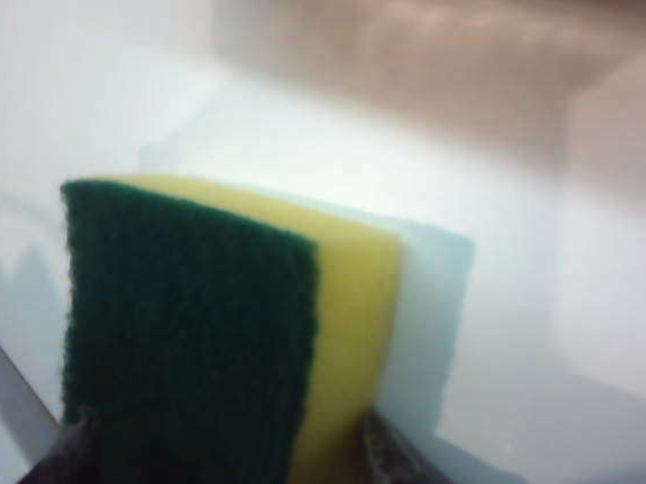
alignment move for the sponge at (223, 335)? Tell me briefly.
The move is 0.2 cm left and 1.8 cm up.
